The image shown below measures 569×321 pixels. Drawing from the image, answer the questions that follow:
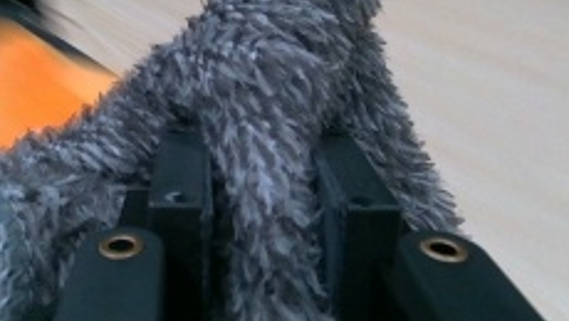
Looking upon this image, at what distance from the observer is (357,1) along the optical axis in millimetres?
98

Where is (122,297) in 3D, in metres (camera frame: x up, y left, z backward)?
(-0.015, 0.018, -0.058)

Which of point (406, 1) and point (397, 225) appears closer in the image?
point (397, 225)

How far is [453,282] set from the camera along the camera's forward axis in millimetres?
66

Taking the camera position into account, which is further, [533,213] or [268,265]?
[533,213]

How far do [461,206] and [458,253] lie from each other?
0.671 ft

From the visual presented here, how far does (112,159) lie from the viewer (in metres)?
0.090

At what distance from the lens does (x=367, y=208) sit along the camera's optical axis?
7.4 cm

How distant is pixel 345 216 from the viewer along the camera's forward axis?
0.074 m

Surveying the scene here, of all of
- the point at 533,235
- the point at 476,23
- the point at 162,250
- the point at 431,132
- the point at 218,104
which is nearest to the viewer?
the point at 162,250

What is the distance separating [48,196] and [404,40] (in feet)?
1.045

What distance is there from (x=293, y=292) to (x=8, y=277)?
43 mm

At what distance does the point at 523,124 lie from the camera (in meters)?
0.306

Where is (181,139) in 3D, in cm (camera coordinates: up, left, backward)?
(0.4, 1.7, -8.8)

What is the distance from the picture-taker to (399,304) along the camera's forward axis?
0.070m

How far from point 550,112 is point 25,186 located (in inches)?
11.60

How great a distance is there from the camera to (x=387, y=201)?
7.5 centimetres
